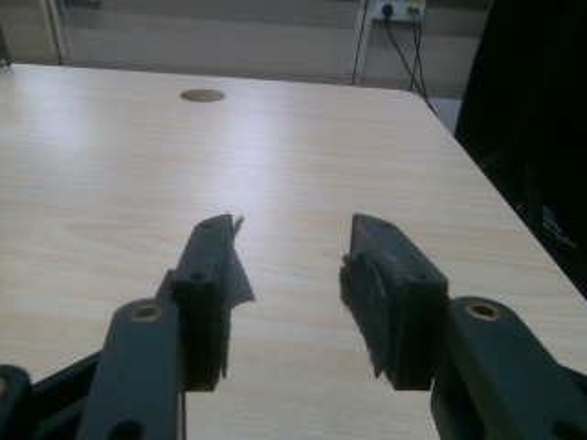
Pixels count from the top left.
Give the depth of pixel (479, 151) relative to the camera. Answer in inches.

approx. 52.1 in

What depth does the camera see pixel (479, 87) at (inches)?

approx. 48.6 in

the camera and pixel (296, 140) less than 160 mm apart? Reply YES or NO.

NO

